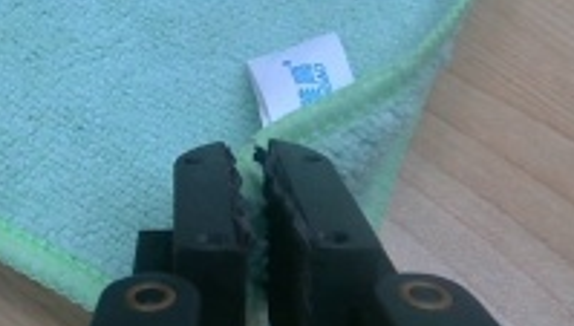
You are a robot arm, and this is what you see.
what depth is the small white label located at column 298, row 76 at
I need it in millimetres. 135
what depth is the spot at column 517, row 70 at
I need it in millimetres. 156
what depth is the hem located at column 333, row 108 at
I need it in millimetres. 126
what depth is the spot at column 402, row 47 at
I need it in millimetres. 145
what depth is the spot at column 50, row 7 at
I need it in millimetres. 147
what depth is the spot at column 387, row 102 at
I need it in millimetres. 131
